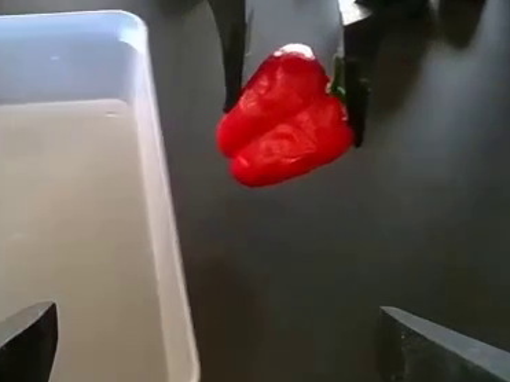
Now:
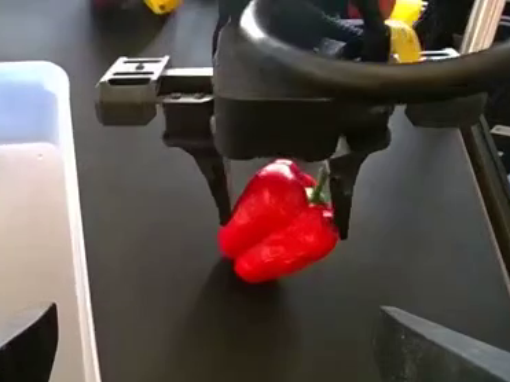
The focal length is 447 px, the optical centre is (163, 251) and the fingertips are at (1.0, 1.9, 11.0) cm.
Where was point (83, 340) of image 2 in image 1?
[163, 301]
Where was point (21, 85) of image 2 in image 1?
[95, 37]
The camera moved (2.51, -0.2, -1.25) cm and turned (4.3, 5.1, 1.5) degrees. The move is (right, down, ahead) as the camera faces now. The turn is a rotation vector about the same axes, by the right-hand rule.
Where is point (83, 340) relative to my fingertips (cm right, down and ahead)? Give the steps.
In image 1: (163, 301)
Lens distortion: small
With the camera's turn undone = (163, 301) rotated by (-4.3, -5.1, -1.5) degrees = (125, 336)
Shift in x = 125 - 83 = 42 px
Pixels from centre = 125 - 163 = -38 px
Depth = (focal length * move right - pixels from centre * move ahead) / shift = (447 * 2.51 - (-38) * (-1.25)) / 42 = (1121.97 - 47.5) / 42 = 1074.47 / 42 = 25.6 cm
Right of the camera = (x - centre x) * depth / focal length = (83 - 163) * 25.6 / 447 = -4.6 cm
Down from the camera = (y - centre y) * depth / focal length = (340 - 251) * 25.6 / 447 = 5.1 cm
From the fingertips = (right, down, depth) - fingertips = (-4.6, 5.1, 25.6) - (1.0, 1.9, 11.0) = (-5.6, 3.2, 14.6) cm
Between the fingers? no
